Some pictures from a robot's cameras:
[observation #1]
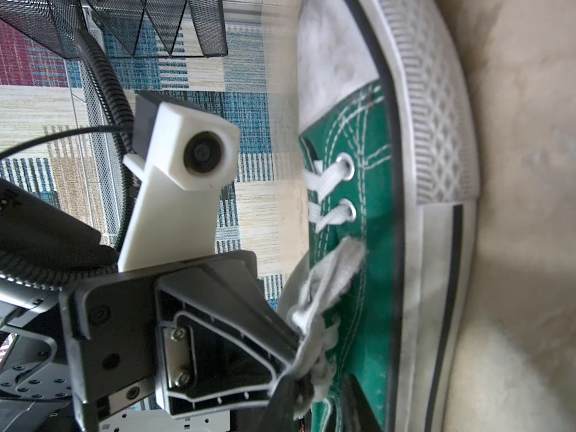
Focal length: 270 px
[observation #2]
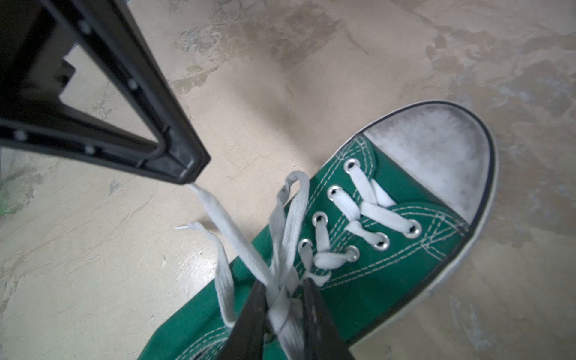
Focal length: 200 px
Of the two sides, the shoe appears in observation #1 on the right.
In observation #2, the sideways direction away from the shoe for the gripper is left.
